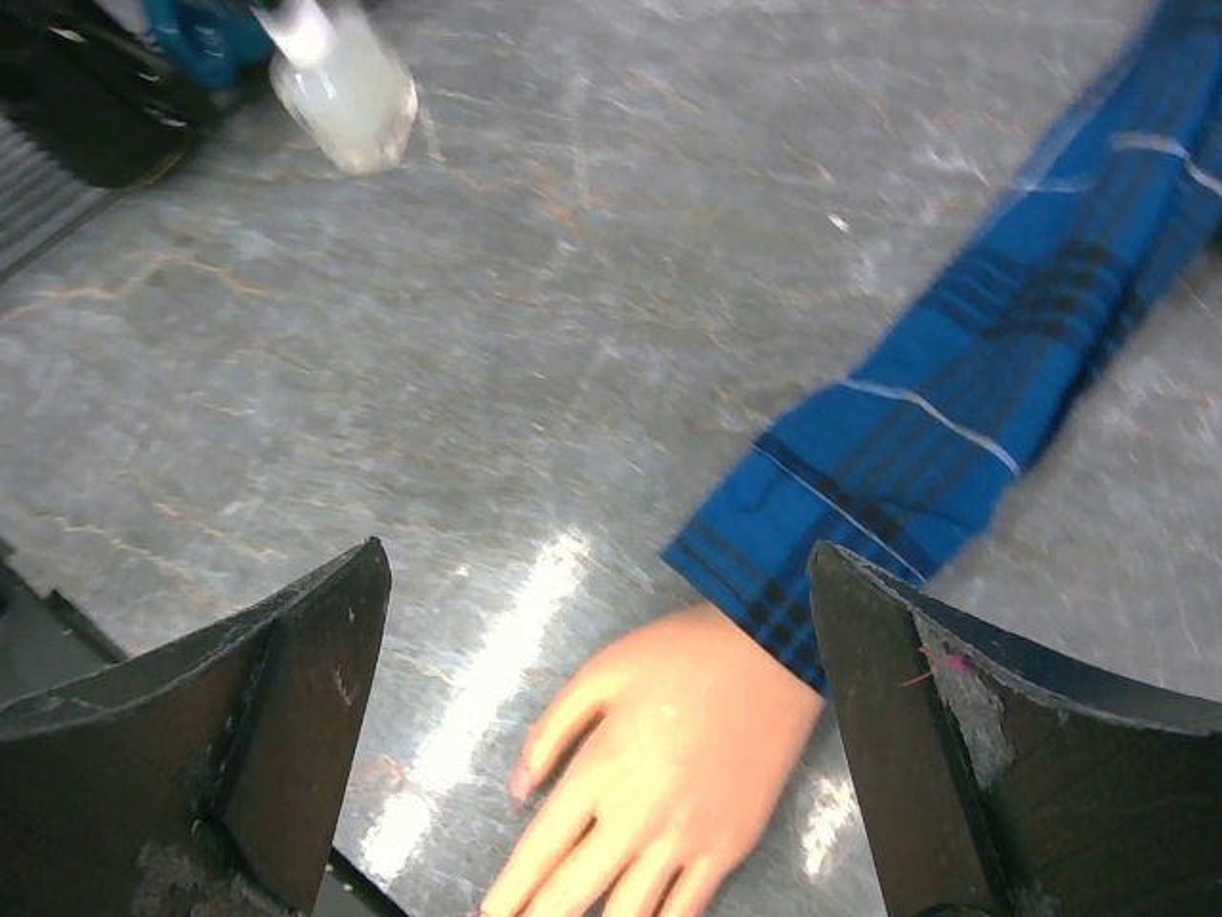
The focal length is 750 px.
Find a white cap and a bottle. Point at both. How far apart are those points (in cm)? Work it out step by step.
White cap: pixel (302, 37), depth ≈ 20.3 cm
Bottle: pixel (346, 86), depth ≈ 21.9 cm
Difference across the image ≈ 0.8 cm
Depth difference = 21.9 − 20.3 = 1.6 cm
Distance = √(difference across the image² + depth difference²) = √(0.8² + 1.6²) = 1.8 cm
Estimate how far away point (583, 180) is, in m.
0.380
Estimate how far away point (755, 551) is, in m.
0.262
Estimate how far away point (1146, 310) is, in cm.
26.8
